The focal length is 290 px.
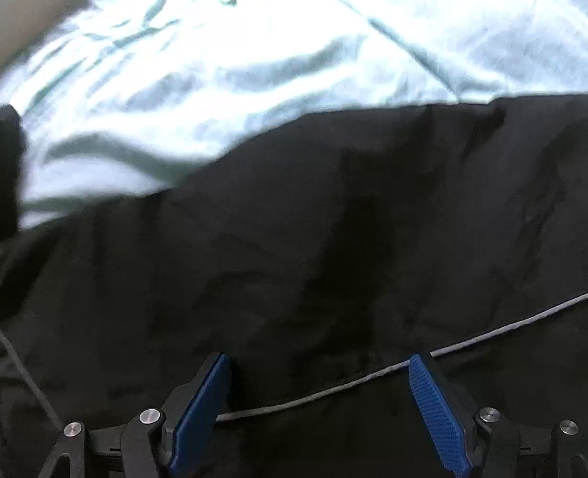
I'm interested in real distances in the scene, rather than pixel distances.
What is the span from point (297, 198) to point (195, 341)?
0.294 feet

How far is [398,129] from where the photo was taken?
152 mm

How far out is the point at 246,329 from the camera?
0.449ft

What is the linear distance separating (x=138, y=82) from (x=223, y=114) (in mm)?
105

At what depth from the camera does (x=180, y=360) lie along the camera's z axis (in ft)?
0.442

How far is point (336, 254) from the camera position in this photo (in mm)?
140

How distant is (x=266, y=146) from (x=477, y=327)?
151mm

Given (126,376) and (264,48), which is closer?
(126,376)

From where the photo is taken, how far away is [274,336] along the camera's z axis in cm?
13.4

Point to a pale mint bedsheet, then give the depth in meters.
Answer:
(280,45), 0.194 meters

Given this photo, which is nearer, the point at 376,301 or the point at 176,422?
the point at 176,422

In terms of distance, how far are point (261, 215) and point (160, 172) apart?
0.082 m

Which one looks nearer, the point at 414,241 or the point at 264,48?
the point at 414,241

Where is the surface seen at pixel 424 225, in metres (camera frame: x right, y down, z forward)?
(0.066, -0.008, 0.141)

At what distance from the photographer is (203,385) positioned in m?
0.089

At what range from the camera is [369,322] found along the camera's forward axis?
13.3 centimetres

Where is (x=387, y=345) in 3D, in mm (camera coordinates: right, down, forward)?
(44, 50, 129)

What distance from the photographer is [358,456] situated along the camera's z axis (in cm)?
10.8

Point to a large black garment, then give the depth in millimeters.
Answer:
[376,246], 141 millimeters
